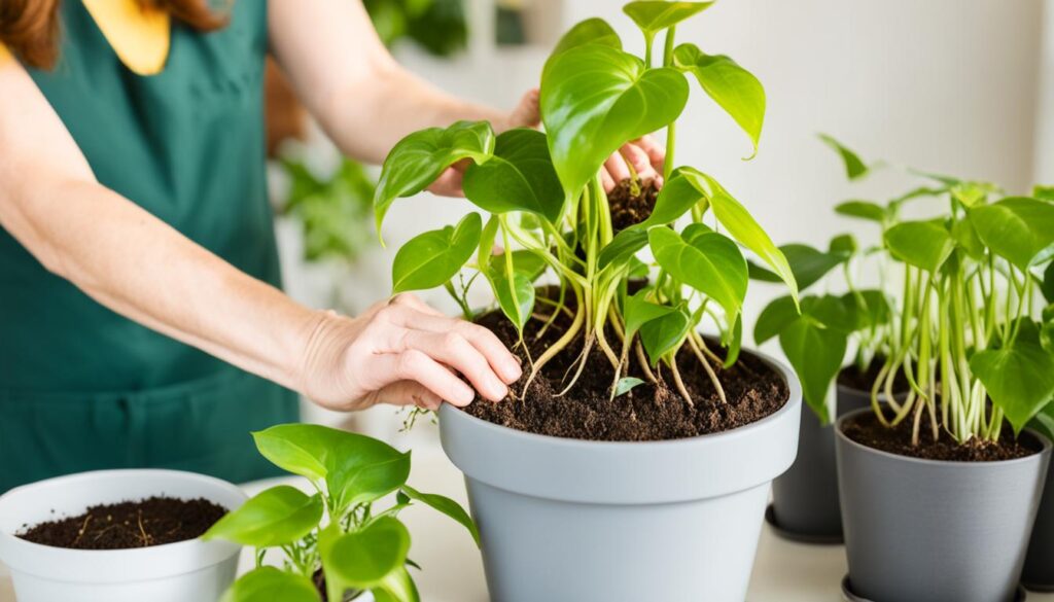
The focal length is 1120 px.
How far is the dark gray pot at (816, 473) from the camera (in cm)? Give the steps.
Edge pixels: (837, 385), (806, 542)
True size ≈ 13.9 cm
Apparent size = √((837 - 806)² + (542 - 385)²) = 160 px
Depth = focal length × true size / apparent size = 1120 × 13.9 / 160 = 97.3 cm
